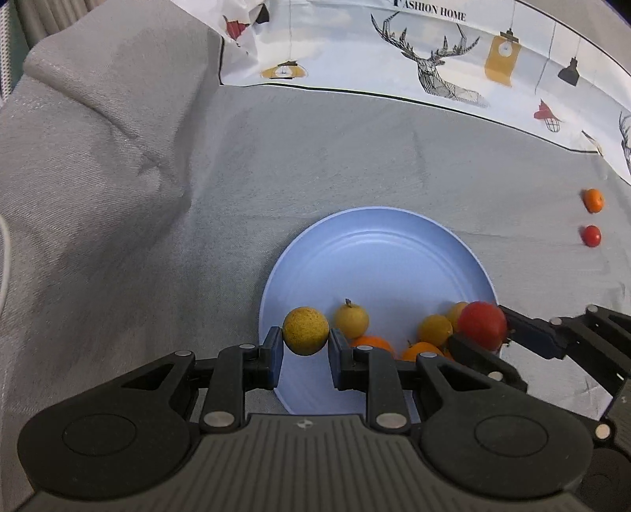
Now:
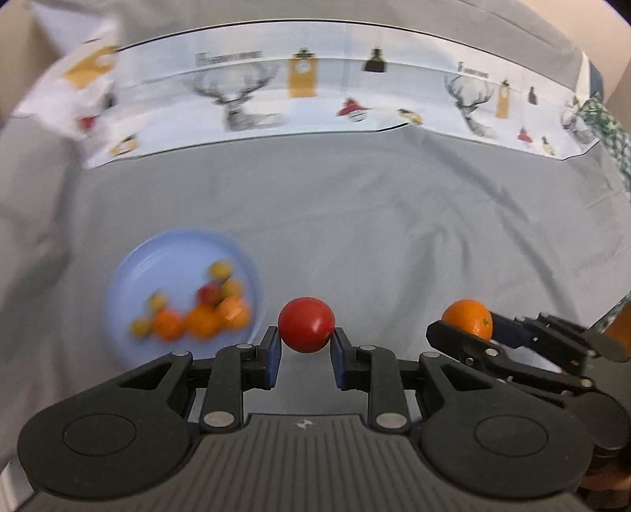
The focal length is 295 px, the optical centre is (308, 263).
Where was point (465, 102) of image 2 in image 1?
[628, 144]
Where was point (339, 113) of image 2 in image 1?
[536, 115]
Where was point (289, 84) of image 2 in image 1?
[487, 62]
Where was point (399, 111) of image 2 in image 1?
[583, 134]
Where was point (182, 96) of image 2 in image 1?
[361, 35]
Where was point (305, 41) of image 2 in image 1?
[511, 21]
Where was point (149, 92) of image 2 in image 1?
[320, 17]
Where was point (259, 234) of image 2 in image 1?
[482, 242]
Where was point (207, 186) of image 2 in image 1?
[412, 154]
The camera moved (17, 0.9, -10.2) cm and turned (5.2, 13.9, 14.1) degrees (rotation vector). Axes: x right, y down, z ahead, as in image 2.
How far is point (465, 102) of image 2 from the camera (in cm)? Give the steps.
Same point in image 1: (628, 144)
Lens distortion: too large to triangulate
Depth by eye: about 62.8 cm
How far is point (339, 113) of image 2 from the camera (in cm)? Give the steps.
Same point in image 1: (536, 115)
Lens distortion: too large to triangulate
Depth by eye: about 56.6 cm
